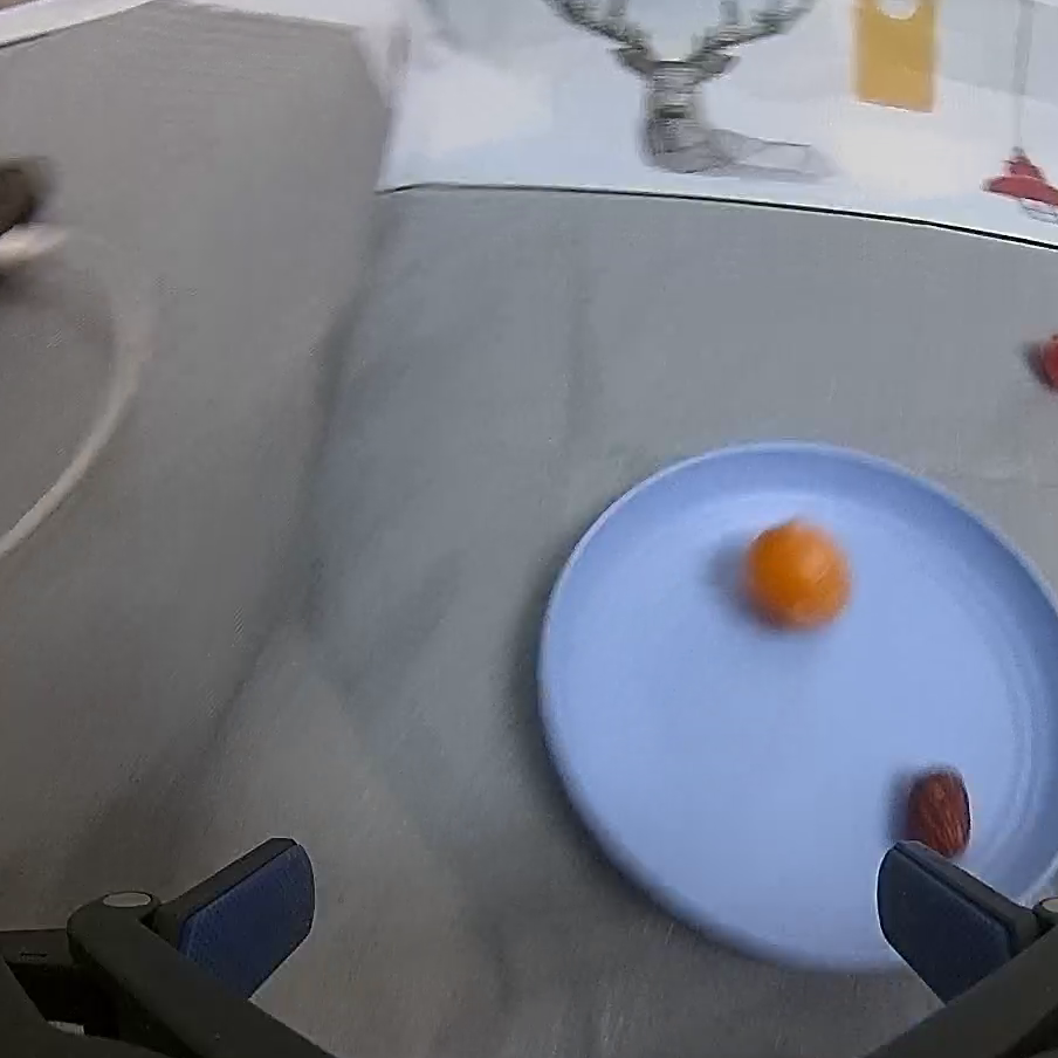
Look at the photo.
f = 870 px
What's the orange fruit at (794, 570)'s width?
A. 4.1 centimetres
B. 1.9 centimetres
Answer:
A
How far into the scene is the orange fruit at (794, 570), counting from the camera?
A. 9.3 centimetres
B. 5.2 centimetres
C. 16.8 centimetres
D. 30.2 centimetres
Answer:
D
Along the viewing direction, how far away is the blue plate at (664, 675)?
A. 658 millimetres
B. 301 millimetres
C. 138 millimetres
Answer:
B
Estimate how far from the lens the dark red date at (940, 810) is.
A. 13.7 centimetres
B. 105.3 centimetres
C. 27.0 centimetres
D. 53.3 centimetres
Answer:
C
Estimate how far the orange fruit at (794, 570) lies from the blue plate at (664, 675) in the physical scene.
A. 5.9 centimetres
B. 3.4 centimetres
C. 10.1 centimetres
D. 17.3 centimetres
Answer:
A
